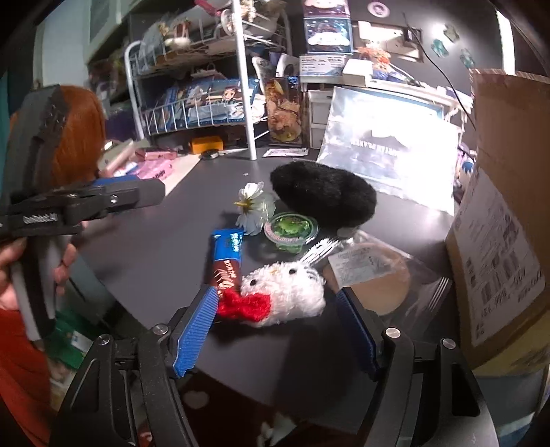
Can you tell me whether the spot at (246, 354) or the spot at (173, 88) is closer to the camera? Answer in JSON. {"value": "spot at (246, 354)"}
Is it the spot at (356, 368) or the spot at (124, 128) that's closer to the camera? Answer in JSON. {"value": "spot at (356, 368)"}
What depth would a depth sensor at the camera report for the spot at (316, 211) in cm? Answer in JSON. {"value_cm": 17.8}
